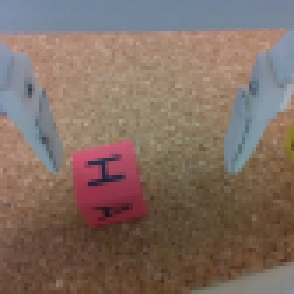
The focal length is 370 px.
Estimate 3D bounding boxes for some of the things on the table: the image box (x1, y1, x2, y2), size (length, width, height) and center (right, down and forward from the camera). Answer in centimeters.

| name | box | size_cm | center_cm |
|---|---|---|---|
| red letter cube | [74, 140, 147, 228] | [3.5, 3.3, 3.5] | [-2.0, 2.3, 21.0] |

